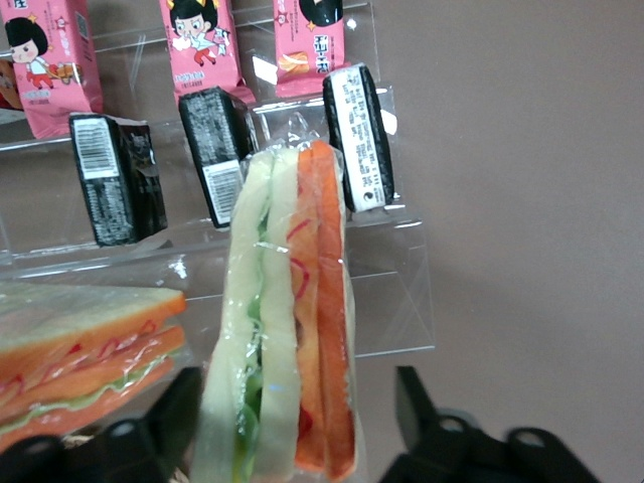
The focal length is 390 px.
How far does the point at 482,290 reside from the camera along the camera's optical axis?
0.363 meters

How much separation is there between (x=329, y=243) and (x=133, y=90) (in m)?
0.284

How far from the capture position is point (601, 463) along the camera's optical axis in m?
0.392

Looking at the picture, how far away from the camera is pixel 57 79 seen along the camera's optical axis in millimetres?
278

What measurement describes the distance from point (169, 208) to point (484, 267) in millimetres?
296

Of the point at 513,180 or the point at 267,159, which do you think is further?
the point at 513,180

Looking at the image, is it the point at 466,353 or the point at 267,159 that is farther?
the point at 466,353

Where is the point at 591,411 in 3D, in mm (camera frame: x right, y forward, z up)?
(263, 382, -168)

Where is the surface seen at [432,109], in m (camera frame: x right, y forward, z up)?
(0.092, 0.336, 0.116)

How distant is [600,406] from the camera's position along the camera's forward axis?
0.380 meters

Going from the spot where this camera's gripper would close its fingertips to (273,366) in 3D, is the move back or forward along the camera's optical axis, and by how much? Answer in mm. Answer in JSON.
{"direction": "back", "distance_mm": 21}

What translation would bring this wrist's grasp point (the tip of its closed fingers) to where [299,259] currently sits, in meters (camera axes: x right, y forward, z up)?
(-0.001, 0.002, 0.046)

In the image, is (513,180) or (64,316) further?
(513,180)

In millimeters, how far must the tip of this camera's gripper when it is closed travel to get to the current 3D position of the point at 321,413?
28

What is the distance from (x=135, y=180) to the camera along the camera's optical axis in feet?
0.736

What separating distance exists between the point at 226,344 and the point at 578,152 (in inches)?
13.63

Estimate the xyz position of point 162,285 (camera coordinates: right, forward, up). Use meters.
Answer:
(-0.109, 0.257, -0.029)

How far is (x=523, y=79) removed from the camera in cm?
33.0

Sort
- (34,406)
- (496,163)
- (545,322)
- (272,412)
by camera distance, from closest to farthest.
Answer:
(272,412)
(34,406)
(496,163)
(545,322)

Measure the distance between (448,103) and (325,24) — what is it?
130 millimetres

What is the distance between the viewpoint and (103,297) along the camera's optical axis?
0.197 metres

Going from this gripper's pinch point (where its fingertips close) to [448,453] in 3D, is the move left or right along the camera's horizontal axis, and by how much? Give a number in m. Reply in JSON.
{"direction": "right", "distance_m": 0.037}

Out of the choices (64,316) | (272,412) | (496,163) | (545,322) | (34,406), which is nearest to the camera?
(272,412)

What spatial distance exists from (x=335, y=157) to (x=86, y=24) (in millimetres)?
248

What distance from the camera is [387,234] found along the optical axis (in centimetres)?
35.6

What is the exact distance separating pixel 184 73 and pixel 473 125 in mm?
239

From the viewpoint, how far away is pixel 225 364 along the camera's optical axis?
0.441 feet
